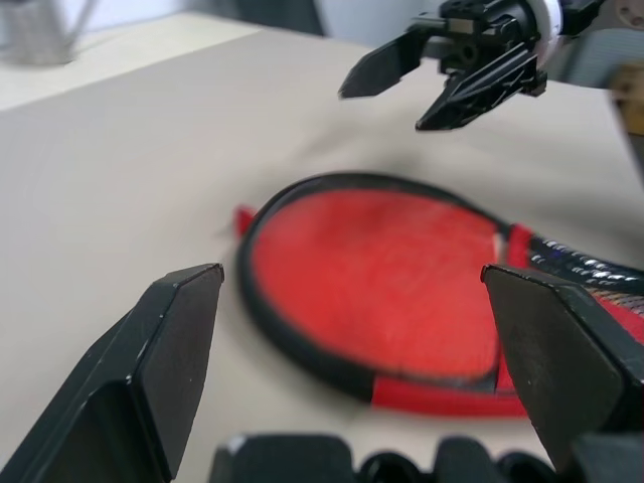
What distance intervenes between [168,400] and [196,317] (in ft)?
0.064

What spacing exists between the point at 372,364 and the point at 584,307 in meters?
0.132

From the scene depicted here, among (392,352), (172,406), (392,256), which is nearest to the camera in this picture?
(172,406)

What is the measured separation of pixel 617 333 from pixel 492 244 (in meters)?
0.222

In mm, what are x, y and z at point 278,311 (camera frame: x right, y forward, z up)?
(-24, 215, -36)

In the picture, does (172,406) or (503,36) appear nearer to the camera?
(172,406)

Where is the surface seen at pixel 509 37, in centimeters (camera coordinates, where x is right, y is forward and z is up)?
(11.4, 23.7, 12.5)

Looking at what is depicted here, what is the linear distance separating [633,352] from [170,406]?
0.077 meters

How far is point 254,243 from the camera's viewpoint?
0.847ft

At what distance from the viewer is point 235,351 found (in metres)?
0.207

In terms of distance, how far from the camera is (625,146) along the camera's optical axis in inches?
17.18

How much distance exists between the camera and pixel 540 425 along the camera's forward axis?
7.8 centimetres

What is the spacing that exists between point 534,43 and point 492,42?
0.027 metres

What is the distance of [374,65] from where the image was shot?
10.96 inches

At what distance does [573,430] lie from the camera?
69mm

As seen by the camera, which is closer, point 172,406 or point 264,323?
point 172,406

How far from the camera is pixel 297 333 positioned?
204mm

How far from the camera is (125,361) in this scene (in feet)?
0.199

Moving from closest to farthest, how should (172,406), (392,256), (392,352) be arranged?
(172,406)
(392,352)
(392,256)

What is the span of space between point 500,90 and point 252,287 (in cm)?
18.9

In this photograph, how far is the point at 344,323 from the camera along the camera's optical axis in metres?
0.213

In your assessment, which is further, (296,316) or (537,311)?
(296,316)

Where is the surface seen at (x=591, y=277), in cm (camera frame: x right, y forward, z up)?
(17.8, 26.0, -2.2)
